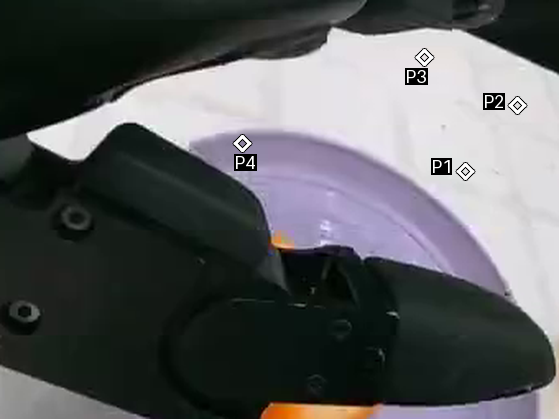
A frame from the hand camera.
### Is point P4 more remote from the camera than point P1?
No

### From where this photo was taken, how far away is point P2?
About 52.3 cm

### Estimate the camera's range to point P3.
About 51.2 cm

